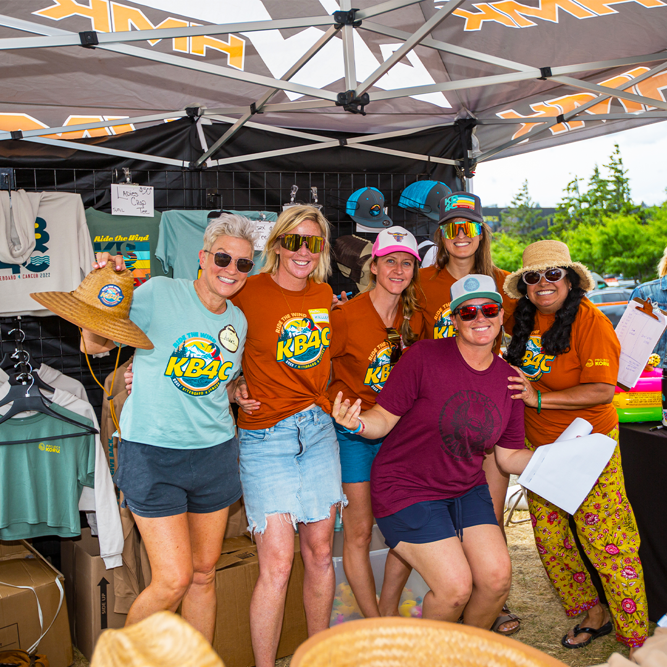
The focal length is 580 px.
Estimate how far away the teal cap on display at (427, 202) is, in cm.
410.5
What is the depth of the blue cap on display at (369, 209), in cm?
395.7
